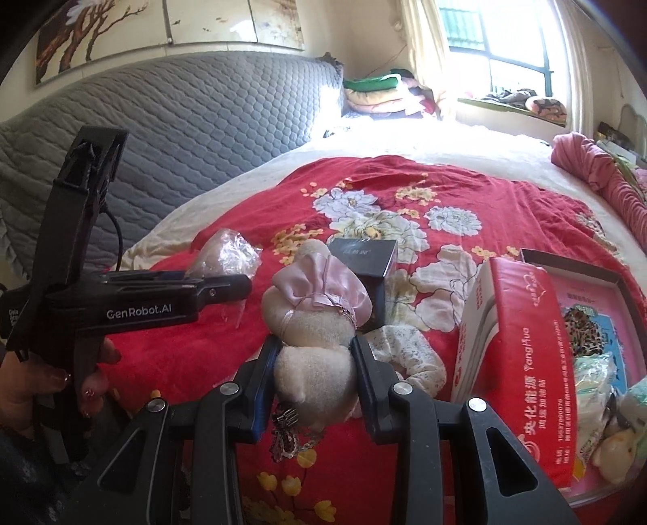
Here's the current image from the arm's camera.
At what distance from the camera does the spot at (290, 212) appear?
about 0.476 m

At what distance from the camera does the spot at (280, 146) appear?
about 0.993 m

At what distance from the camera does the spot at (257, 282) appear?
about 0.325 m

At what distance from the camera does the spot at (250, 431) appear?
about 0.063 m

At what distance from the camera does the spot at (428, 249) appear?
about 0.320 m

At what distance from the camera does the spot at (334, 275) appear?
about 0.126 m

